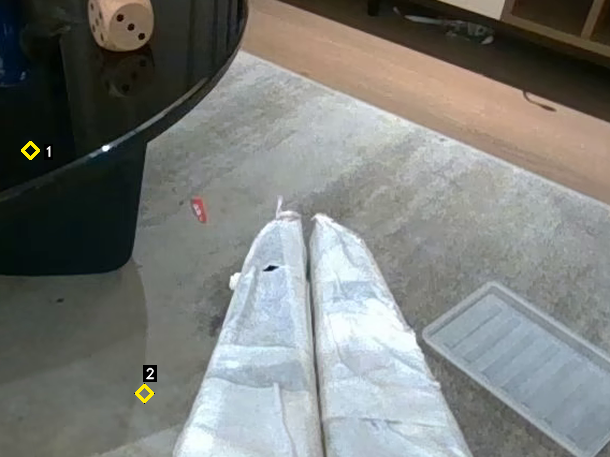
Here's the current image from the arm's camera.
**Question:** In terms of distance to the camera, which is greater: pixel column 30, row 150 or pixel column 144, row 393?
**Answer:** pixel column 144, row 393

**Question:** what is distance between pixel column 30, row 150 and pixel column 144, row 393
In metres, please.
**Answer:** 0.45 m

